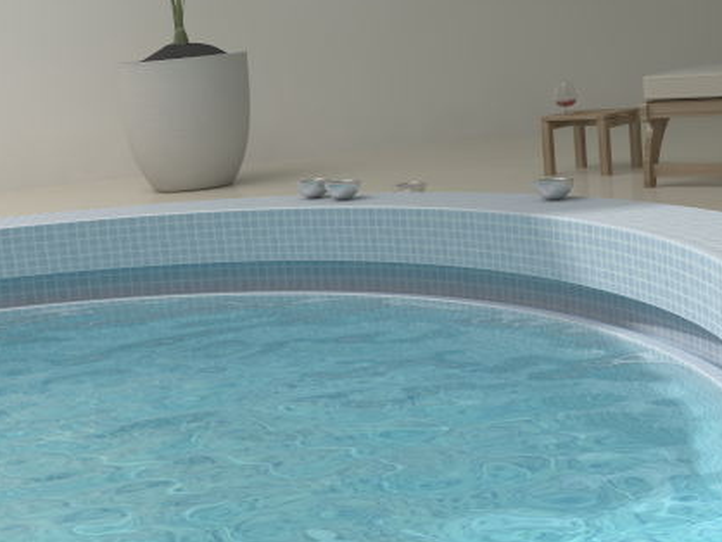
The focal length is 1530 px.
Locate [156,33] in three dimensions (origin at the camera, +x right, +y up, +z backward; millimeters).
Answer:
(-1127, 1306, -8379)

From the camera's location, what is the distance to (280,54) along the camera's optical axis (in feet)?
28.0

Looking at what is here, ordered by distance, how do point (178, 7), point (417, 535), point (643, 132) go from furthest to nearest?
point (643, 132) → point (178, 7) → point (417, 535)

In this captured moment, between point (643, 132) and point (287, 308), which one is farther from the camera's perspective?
point (643, 132)

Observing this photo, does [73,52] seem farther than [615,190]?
Yes

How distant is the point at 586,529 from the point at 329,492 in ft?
2.04

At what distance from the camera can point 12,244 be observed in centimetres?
601

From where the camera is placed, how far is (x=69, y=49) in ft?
27.2

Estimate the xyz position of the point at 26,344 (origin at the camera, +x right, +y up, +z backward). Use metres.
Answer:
(-1.18, -0.26, -5.33)

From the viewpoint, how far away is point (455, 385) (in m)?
4.23

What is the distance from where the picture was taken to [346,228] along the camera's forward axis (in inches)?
223

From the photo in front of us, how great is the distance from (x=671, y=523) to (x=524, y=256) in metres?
2.13

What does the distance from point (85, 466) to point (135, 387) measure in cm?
81

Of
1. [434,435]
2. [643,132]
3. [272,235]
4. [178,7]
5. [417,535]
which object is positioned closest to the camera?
[417,535]

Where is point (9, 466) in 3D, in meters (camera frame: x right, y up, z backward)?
(-0.88, -0.49, -3.79)

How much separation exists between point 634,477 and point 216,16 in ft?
18.4

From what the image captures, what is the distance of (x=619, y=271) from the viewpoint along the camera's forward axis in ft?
15.1

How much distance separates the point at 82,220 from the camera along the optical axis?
6001 millimetres

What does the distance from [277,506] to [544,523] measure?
1.96 feet

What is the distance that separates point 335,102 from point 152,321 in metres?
3.35

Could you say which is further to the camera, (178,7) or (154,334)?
(178,7)

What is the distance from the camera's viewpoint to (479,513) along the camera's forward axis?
3.15 m

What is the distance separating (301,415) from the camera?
4053mm
